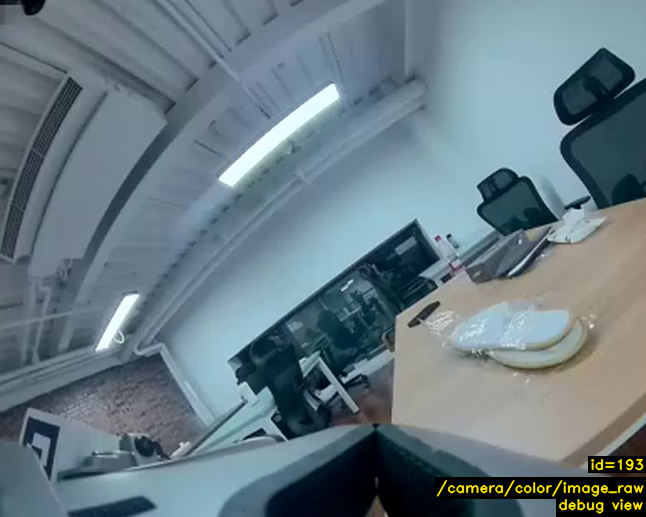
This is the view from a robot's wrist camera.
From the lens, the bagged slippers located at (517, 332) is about 0.28 meters away.
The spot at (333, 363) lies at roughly 3.50 meters from the camera.
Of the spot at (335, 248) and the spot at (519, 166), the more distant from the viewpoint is the spot at (335, 248).
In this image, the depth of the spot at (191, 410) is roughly 4.00 meters.
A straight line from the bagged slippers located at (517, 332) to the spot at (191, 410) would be 5.32 meters long.
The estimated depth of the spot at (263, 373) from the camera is 1.60 meters.
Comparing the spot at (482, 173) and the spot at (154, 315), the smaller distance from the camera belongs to the spot at (482, 173).
